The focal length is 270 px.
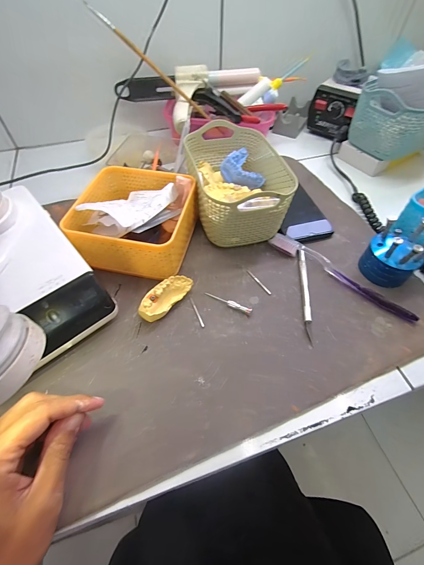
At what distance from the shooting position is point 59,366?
27.5 cm

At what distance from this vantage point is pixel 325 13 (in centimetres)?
54.9

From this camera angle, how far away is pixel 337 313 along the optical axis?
313mm

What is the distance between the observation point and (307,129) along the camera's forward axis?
56.7cm

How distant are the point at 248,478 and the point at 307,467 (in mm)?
539

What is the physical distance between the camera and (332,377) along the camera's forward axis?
0.900 ft

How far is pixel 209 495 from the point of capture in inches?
19.06

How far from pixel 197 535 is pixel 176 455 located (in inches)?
13.90

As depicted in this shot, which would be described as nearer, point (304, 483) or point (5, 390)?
point (5, 390)

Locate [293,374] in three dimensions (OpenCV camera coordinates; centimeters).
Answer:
(8.2, 9.1, 27.3)

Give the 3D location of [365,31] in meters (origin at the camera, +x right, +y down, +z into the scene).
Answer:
(0.305, -0.499, 0.537)

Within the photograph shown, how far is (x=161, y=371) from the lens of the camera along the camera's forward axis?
0.900 ft

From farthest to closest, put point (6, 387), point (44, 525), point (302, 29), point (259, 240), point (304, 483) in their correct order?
point (304, 483) > point (302, 29) > point (259, 240) > point (44, 525) > point (6, 387)

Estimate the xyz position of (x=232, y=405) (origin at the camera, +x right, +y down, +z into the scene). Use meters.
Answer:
(0.019, 0.115, 0.256)

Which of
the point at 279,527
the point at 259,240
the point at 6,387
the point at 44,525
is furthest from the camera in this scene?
the point at 279,527

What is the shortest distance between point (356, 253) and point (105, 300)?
319mm

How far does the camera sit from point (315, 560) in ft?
1.27

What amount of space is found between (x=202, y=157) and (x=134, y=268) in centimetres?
21.3

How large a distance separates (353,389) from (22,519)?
275 mm

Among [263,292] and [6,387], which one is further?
[263,292]

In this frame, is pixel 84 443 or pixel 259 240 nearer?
pixel 84 443

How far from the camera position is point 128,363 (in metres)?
0.28

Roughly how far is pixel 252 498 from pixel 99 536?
706 millimetres
